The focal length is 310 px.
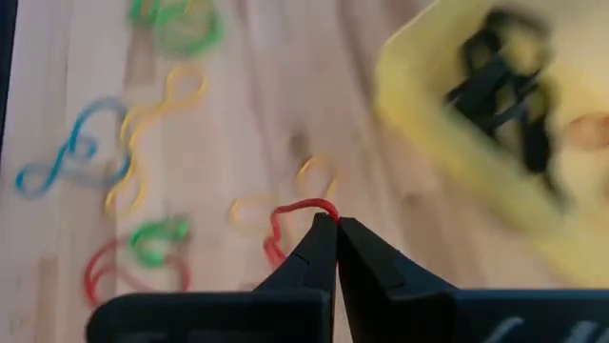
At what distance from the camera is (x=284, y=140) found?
0.885 feet

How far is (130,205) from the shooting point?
25.0 cm

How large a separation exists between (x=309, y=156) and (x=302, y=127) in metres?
0.029

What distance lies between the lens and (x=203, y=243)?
242mm

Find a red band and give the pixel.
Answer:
(286, 224)

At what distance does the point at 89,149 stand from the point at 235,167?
5.02 inches

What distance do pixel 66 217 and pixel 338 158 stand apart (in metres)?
0.226

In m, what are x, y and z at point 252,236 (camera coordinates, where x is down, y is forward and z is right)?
(0.051, 0.244, -0.045)

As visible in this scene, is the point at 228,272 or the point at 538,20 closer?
the point at 228,272

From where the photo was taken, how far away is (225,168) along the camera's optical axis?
10.29 inches

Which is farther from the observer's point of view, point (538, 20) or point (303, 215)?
point (538, 20)

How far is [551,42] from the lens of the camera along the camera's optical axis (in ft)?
0.984

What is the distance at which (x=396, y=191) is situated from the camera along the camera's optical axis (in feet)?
0.842

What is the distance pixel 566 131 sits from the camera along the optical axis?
272 mm

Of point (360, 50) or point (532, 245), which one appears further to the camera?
point (360, 50)

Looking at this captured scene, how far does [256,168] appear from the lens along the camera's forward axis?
0.262 m

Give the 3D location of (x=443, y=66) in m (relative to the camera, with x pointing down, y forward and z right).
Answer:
(-0.101, 0.294, 0.127)

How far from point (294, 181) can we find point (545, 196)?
0.688 ft
